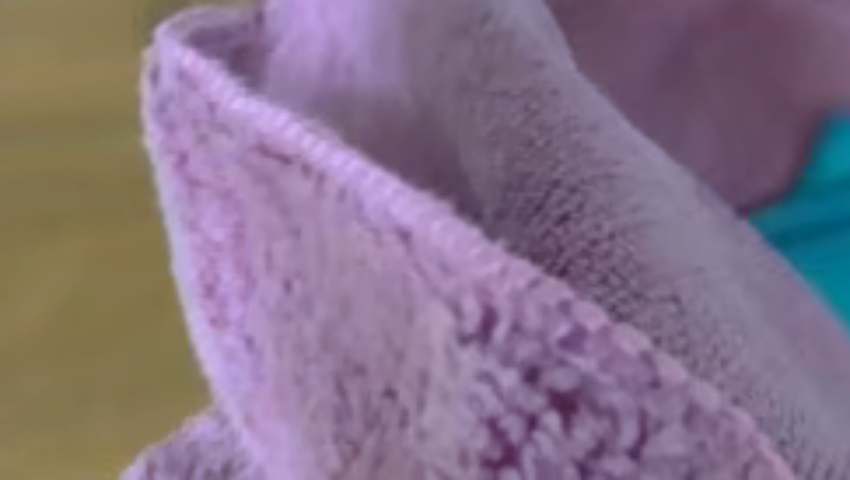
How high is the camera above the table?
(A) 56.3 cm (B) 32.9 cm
B

